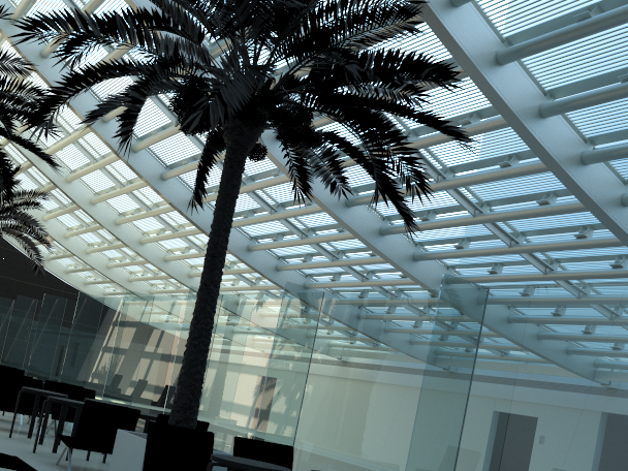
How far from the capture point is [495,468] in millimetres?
7167

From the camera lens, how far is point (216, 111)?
8.64 meters

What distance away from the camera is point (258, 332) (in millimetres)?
11513

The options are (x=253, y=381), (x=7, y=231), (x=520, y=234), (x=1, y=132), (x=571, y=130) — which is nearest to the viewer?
(x=253, y=381)

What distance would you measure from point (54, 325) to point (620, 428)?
52.1ft

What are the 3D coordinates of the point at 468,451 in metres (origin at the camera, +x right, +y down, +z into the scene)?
(1.31, 1.83, 7.50)

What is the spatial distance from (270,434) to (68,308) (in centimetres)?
1115

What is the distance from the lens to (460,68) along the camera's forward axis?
12436 millimetres

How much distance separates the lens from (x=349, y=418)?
9174mm

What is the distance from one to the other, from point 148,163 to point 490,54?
1216 cm

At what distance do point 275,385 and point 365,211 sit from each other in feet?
27.6

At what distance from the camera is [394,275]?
2119 cm

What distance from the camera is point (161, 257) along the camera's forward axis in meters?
28.6

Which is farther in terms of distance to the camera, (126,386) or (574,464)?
(126,386)

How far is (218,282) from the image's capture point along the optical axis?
33.6 feet

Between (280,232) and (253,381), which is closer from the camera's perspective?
(253,381)

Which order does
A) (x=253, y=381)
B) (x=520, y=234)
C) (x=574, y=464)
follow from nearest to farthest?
1. (x=574, y=464)
2. (x=253, y=381)
3. (x=520, y=234)

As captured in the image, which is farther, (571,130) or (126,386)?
(126,386)

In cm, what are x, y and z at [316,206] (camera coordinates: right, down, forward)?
(5, -58, 1874)

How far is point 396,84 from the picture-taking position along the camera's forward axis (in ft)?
38.0

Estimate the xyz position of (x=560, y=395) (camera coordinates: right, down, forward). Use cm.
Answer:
(189, 122, 680)

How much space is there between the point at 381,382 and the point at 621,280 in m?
8.62

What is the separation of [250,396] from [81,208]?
1770cm
